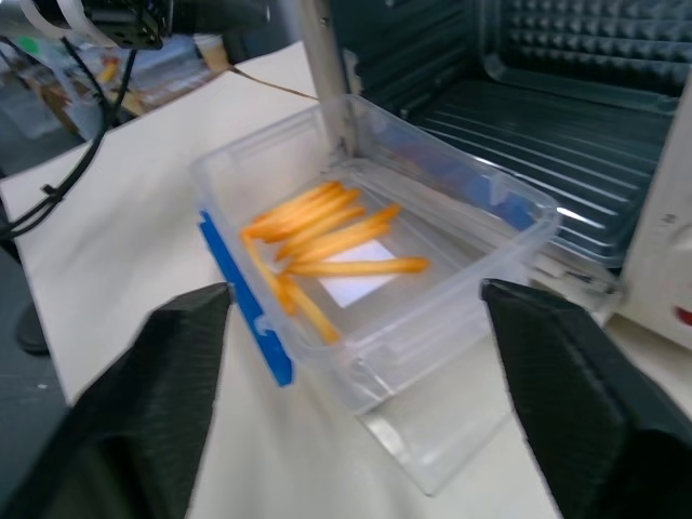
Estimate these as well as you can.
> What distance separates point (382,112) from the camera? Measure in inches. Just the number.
12
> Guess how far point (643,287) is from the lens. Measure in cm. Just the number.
21
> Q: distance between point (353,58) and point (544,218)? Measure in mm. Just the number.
202
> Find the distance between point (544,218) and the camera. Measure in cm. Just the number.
21
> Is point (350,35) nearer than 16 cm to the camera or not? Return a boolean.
false
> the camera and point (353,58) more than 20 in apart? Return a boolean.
false
